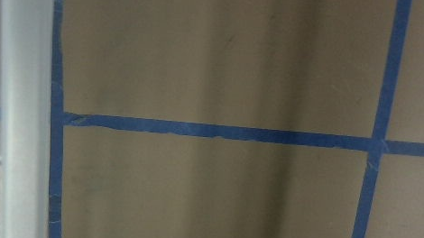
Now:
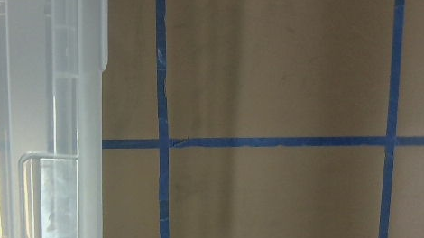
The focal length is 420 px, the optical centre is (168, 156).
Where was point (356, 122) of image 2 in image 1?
[331, 113]
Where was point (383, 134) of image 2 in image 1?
[368, 135]
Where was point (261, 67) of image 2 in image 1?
[200, 20]
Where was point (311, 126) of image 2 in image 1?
[266, 114]
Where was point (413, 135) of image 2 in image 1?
[410, 140]
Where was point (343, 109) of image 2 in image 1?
[313, 93]
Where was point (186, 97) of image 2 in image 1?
[90, 56]
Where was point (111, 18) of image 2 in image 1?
out of view
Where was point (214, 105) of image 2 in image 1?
[129, 70]
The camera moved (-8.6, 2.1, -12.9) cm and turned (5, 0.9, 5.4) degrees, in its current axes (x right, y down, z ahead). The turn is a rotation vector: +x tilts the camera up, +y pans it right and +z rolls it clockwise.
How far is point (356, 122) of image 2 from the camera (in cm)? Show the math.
Match in image 1: (331, 113)
Lens distortion: small
Corrected for the turn = (331, 113) rotated by (-5, -0.9, -5.4) degrees = (319, 135)
Disparity in x = 319 - 356 = -37 px
Pixels from centre = 319 - 168 = 151 px
Depth = (focal length * move right - pixels from centre * move ahead) / disparity = (420 * (-8.6) - 151 * (-12.9)) / (-37) = (-3612 - (-1947.9)) / (-37) = -1664.1 / (-37) = 45.0 cm
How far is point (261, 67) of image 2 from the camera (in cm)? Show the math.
Match in image 1: (200, 20)
Lens distortion: small
Corrected for the turn = (200, 20) rotated by (-5, -0.9, -5.4) degrees = (182, 58)
Disparity in x = 182 - 261 = -79 px
Pixels from centre = 182 - 168 = 14 px
Depth = (focal length * move right - pixels from centre * move ahead) / disparity = (420 * (-8.6) - 14 * (-12.9)) / (-79) = (-3612 - (-180.6)) / (-79) = -3431.4 / (-79) = 43.4 cm
